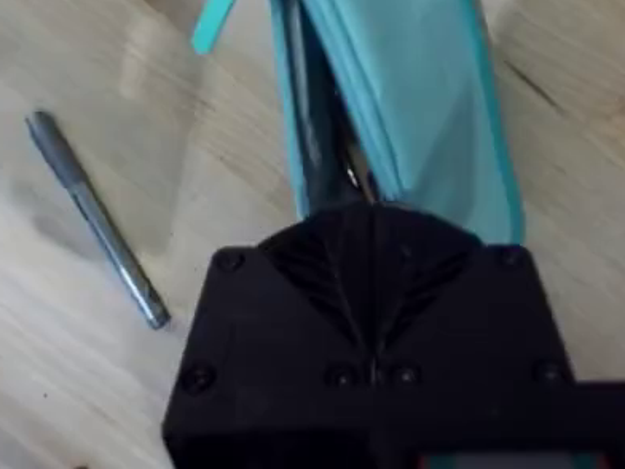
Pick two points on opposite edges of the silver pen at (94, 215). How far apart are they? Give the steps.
Physical span ≈ 14.1 cm
Edge pixels: (33, 112), (160, 326)
Span in pixels = √((160 - 33)² + (326 - 112)²) = 249 px
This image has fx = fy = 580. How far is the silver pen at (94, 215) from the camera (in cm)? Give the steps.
Depth = focal length · physical span / span in pixels = 580 · 14.1 / 249 = 32.8 cm
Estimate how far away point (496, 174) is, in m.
0.232
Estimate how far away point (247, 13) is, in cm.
29.0
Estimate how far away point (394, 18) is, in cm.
20.2
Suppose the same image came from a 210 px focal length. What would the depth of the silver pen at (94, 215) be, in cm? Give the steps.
Depth = focal length · physical span / span in pixels = 210 · 14.1 / 249 = 11.9 cm
